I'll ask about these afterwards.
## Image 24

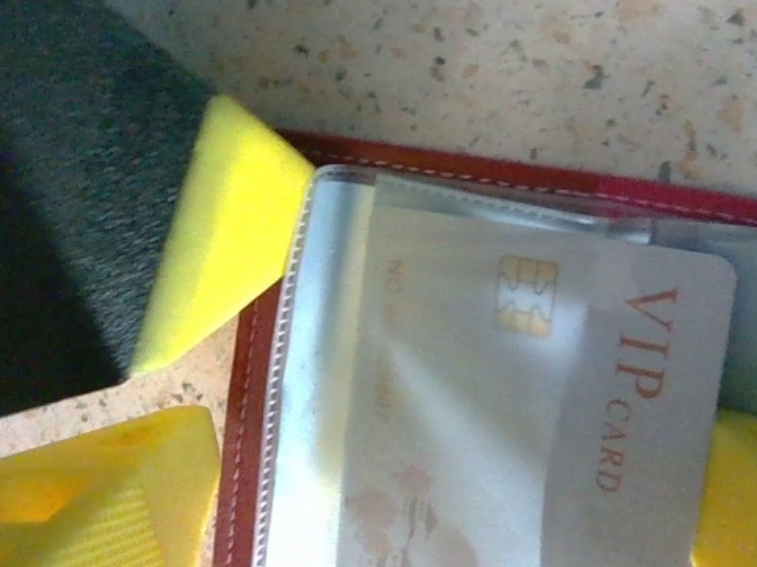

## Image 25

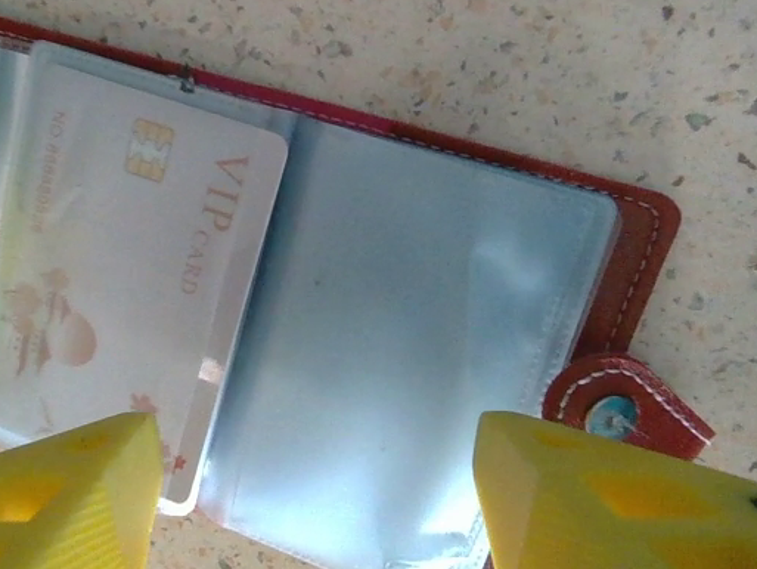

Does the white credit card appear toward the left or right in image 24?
right
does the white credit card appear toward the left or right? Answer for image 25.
left
